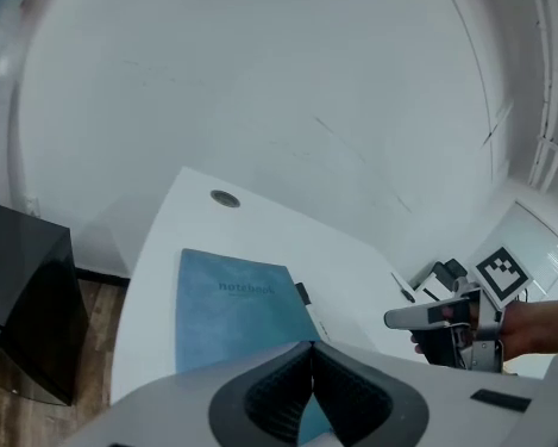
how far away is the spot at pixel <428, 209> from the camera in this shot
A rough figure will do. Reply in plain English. The depth of the spot at pixel <428, 209> is 1121 millimetres.
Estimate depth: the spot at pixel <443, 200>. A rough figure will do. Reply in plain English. The camera's distance to the spot at pixel <443, 200> comes out to 1124 millimetres.
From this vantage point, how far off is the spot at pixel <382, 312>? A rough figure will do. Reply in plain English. From where the picture was taken, the spot at pixel <382, 312> is about 316 millimetres away.
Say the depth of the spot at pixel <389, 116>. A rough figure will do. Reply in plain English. From where the picture was taken, the spot at pixel <389, 116> is about 689 millimetres away.
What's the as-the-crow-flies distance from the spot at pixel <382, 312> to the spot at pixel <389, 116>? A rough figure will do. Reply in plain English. Measured point to point, the spot at pixel <382, 312> and the spot at pixel <389, 116> are 841 millimetres apart.
